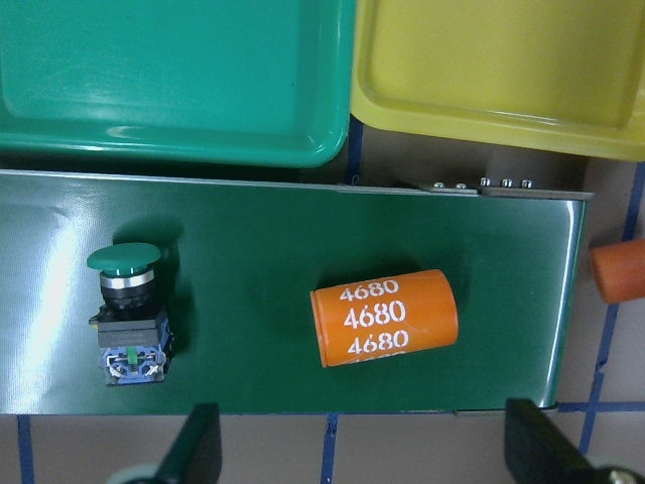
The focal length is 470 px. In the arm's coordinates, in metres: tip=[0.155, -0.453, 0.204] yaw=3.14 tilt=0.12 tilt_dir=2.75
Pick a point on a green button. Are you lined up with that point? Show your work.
Green button: at (122, 259)
Where the gripper would land: (324, 314)
Gap right in the image ≈ -0.109 m
Gap up in the image ≈ 0.035 m
Image right, in the arm's axes = (cos(yaw), sin(yaw)) = (cos(3.14), sin(3.14)) = (-1.000, 0.002)
Image up, in the arm's axes = (-sin(yaw), cos(yaw)) = (-0.002, -1.000)
Move = gap right * image right + gap up * image up = -0.109 * (-1.000, 0.002) + 0.035 * (-0.002, -1.000) = (0.109, -0.035) m
New position = tip + move = (0.155, -0.453) + (0.109, -0.035) = (0.264, -0.488) m
Distance to move = sqrt(0.109^2 + (-0.035)^2) = 0.114 m
Lined up (within 0.02 m)? 0.114 >= 0.02, so no
